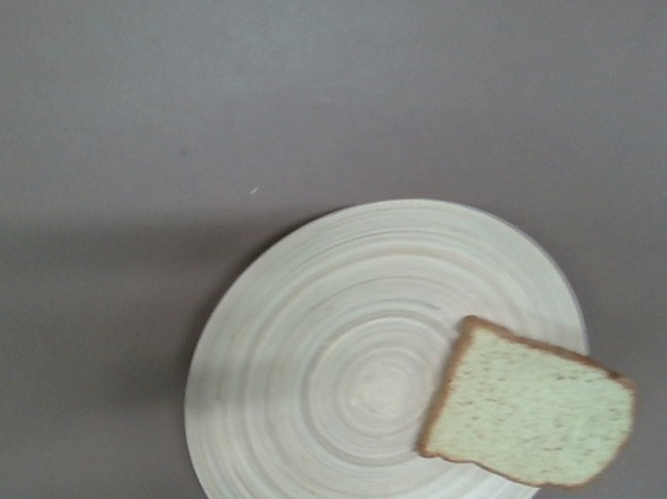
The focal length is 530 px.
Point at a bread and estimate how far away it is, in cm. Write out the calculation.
Location: (528, 408)
Edge pixels: (443, 383), (619, 448)
Size in the image = sqrt((619 - 443)^2 + (448 - 383)^2) = 188 px
Real size: about 14.1 cm
Distance from the camera = focal length * real size / size in the image = 530 * 14.1 / 188 = 39.8 cm
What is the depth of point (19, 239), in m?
0.337
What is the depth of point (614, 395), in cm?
38.5
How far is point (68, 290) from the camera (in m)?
0.352
